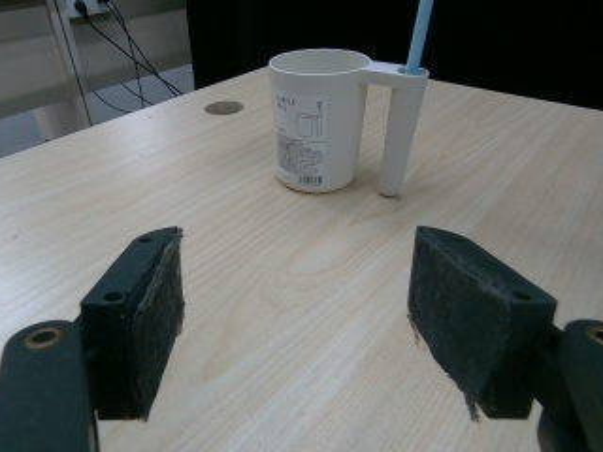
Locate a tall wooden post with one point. Not in the image
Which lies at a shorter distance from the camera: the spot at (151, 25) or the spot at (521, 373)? spot at (521, 373)
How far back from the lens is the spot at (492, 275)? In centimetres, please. 8.0
